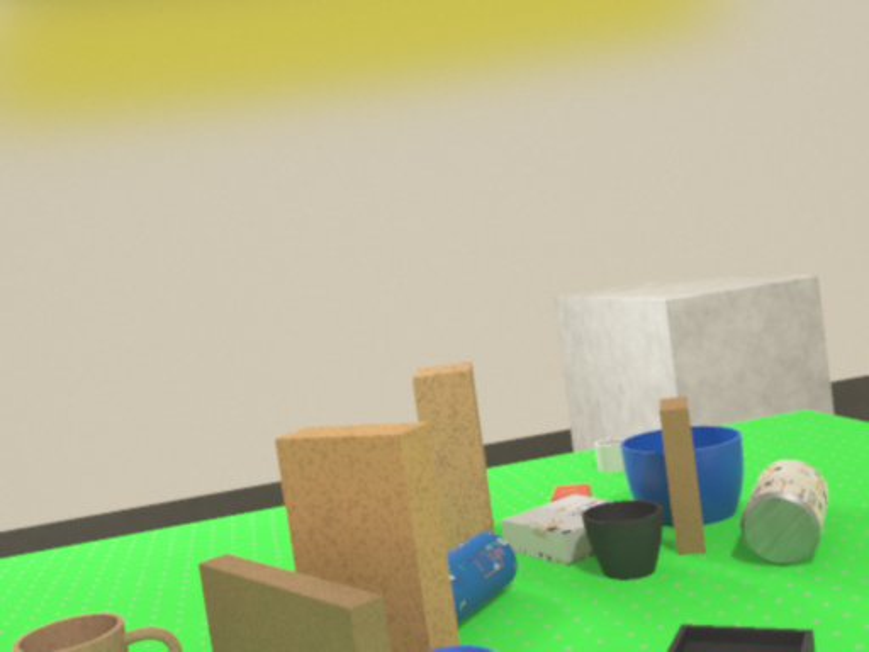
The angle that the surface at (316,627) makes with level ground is 90°.
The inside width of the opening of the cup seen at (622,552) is 6.5 cm.
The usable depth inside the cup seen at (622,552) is 4.8 cm.
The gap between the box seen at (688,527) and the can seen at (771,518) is 3.9 cm.
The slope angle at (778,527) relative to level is 90°.
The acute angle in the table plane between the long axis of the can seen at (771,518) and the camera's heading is 26°.
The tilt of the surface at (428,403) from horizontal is 90°.
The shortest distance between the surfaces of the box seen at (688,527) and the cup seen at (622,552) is 2.0 cm.
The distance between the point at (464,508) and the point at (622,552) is 21.1 cm.
